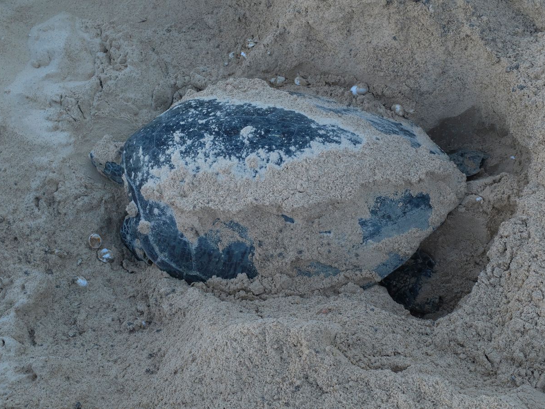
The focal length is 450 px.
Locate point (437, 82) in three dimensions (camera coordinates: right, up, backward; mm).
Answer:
(935, 692, -2554)

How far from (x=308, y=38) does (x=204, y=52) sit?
76cm

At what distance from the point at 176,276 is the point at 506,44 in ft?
6.84

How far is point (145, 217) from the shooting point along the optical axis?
90.8 inches

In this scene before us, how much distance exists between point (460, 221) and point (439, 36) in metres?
1.02

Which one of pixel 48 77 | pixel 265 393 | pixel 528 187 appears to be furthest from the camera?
pixel 48 77

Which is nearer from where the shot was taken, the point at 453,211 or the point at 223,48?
the point at 453,211

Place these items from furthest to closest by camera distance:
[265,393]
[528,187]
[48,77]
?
[48,77], [528,187], [265,393]

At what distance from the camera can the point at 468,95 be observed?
2510 millimetres

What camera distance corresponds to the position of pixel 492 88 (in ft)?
7.84

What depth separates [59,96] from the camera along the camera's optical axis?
2.69 metres

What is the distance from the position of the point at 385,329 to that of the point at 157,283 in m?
1.14

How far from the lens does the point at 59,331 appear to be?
207 cm

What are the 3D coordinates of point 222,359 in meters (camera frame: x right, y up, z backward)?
(-0.18, -0.55, -1.59)

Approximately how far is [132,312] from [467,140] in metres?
2.09

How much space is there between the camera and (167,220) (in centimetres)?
222

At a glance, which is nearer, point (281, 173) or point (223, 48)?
point (281, 173)

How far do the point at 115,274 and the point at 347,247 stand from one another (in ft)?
4.02

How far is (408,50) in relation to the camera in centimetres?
257

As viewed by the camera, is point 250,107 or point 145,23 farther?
point 145,23

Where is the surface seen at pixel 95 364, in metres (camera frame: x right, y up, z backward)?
(-0.74, -0.67, -1.89)

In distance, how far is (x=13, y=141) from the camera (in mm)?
2536

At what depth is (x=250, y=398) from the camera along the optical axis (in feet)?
4.86
